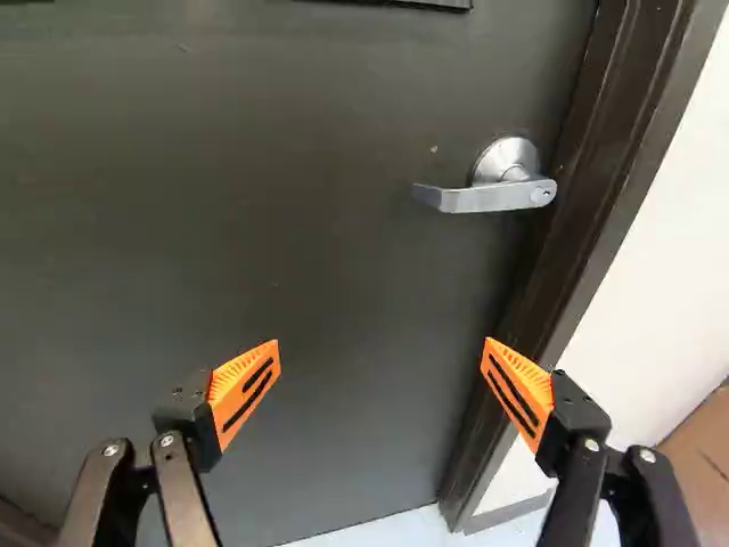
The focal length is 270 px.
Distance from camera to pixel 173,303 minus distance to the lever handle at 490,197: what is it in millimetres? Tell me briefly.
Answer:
64mm more distance.
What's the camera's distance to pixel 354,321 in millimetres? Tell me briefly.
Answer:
Around 405mm.
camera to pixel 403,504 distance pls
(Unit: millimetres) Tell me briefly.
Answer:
Around 831mm.
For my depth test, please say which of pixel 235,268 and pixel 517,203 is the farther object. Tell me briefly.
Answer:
Probably pixel 235,268.
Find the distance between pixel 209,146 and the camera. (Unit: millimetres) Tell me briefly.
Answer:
The depth is 253mm.
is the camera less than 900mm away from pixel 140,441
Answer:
yes
